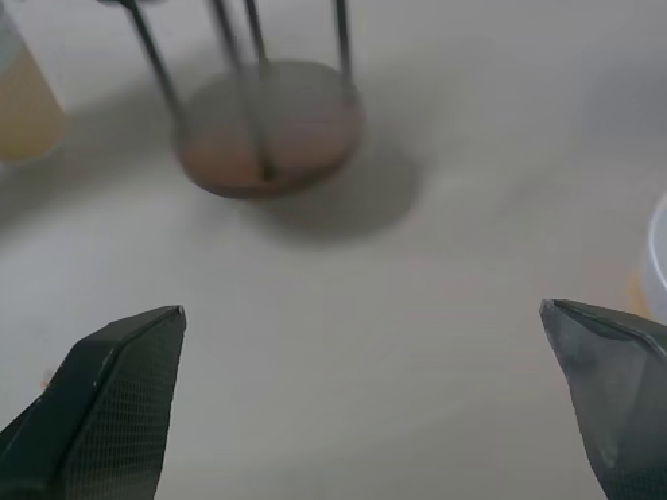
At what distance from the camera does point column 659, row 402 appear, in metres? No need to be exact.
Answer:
About 0.07 m.
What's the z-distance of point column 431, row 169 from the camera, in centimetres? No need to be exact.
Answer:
About 32 cm.
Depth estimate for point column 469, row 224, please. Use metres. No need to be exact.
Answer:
About 0.30 m.
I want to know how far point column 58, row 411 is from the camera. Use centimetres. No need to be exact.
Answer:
About 6 cm.
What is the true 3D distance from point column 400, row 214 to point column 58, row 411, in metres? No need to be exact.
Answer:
About 0.25 m.
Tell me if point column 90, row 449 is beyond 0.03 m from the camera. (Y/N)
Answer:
Y.
